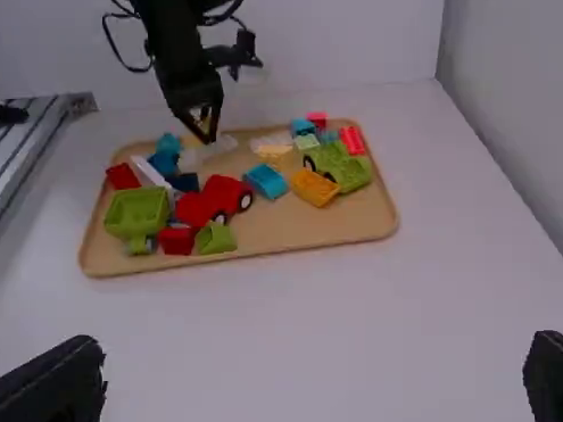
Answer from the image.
How far back from the lens is the point at (x=159, y=258)? Answer: Approx. 529 millimeters.
I'm trying to figure out how much farther back the point at (x=345, y=74) is than the point at (x=540, y=308). Any idea? Answer: Approx. 372 millimeters.
I want the one farther from the camera, the point at (x=553, y=349) or the point at (x=50, y=321). Answer: The point at (x=50, y=321).
What is the true 3D distance from the point at (x=364, y=183) to the point at (x=159, y=258)? Answer: Approx. 273 millimeters.
In this image, which is closer: the point at (x=489, y=371) or the point at (x=364, y=183)? Answer: The point at (x=489, y=371).
How far do you reckon the point at (x=50, y=321) is from the point at (x=540, y=308)? Answer: Approx. 502 millimeters.
